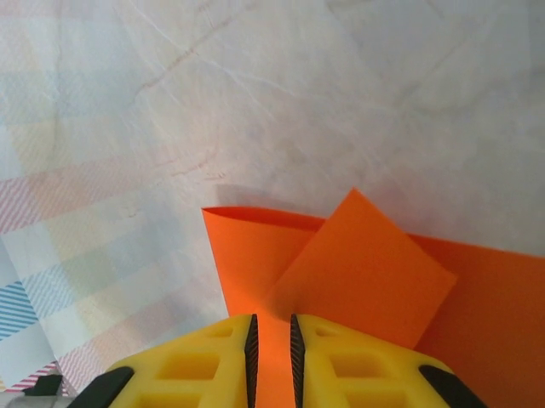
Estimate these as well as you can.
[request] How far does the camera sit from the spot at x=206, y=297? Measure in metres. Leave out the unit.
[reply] 0.138
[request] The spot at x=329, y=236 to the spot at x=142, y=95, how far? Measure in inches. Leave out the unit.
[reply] 3.3
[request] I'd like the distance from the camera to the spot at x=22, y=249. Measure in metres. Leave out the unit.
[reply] 0.420
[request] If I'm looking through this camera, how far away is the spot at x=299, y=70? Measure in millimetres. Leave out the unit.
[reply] 73
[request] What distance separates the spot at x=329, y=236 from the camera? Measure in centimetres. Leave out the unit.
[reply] 8.1
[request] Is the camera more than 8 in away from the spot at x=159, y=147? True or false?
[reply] False
